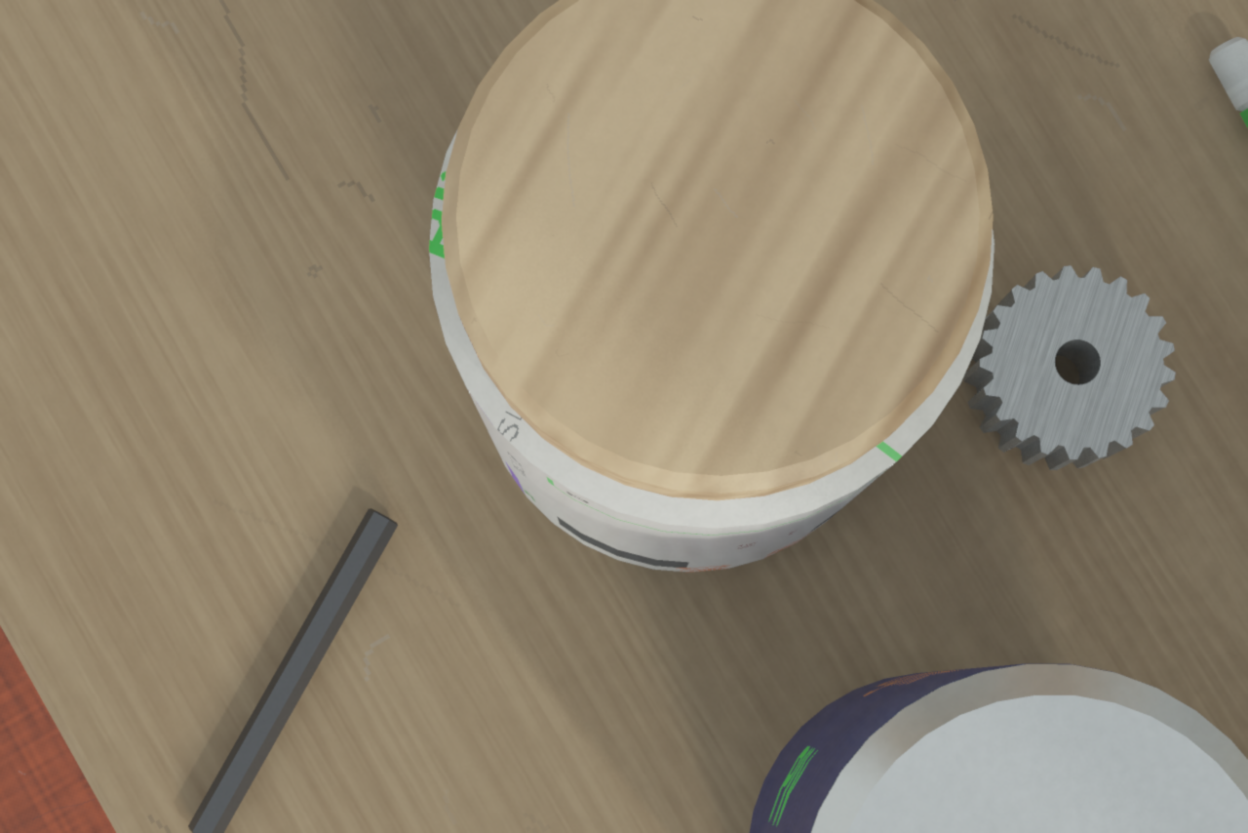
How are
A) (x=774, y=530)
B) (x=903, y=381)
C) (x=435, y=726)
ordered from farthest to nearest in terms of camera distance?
(x=435, y=726)
(x=774, y=530)
(x=903, y=381)

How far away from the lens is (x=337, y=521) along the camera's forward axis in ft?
1.382

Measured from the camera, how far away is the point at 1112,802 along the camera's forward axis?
0.295 m

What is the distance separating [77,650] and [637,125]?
0.178 metres

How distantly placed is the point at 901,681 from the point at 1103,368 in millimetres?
74

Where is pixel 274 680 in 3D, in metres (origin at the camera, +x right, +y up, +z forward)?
(-0.062, -0.047, 0.414)

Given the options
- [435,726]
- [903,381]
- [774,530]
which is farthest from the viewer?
[435,726]

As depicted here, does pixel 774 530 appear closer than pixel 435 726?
Yes

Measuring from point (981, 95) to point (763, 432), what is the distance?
163mm

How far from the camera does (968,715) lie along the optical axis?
0.296 meters

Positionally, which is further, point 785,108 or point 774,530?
point 774,530

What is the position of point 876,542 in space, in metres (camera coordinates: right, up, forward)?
(0.046, -0.023, 0.421)

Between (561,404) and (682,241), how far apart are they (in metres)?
0.026

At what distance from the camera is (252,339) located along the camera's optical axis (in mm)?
425

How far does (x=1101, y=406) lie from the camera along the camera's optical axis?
405mm

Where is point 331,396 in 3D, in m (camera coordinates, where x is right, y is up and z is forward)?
(-0.053, 0.004, 0.424)

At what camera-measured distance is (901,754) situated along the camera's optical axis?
29.6 centimetres

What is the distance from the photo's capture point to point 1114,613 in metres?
0.419

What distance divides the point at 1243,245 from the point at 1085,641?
79 millimetres

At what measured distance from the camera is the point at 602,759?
16.38 inches

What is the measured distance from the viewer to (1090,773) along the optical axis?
29.5cm
